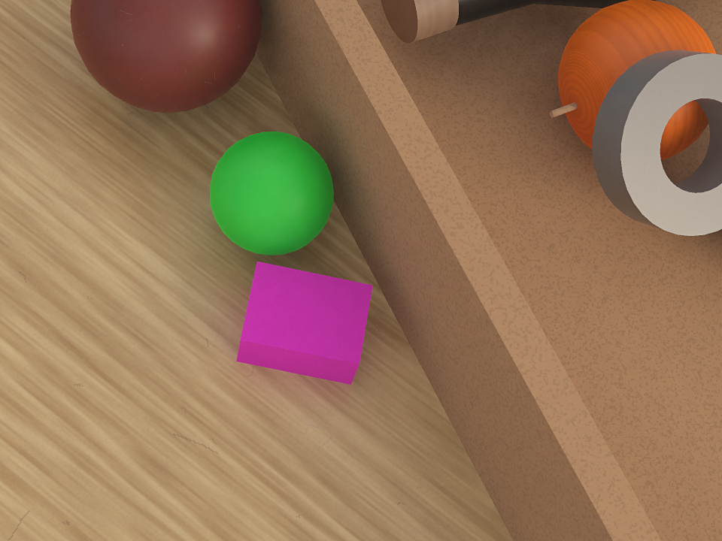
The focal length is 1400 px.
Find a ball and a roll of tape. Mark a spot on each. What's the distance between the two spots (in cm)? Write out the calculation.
Ball: at (271, 193), depth ≈ 46.4 cm
Roll of tape: at (638, 140), depth ≈ 46.3 cm
Gap in the image plane ≈ 12.2 cm
Depth gap = 46.4 - 46.3 = 0.1 cm
Total distance = √(gap in the image plane² + depth gap²) = √(12.2² + 0.1²) = 12.2 cm
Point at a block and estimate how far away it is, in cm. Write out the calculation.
Location: (304, 323)
Edge pixels: (246, 311), (363, 335)
Size in pixels = √((363 - 246)² + (335 - 311)²) = 119 px
True size ≈ 4.0 cm
Depth = focal length · true size / size in pixels = 1400 · 4.0 / 119 = 47.1 cm
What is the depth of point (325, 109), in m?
0.485
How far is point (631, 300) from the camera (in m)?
0.509
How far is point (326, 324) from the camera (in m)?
0.469
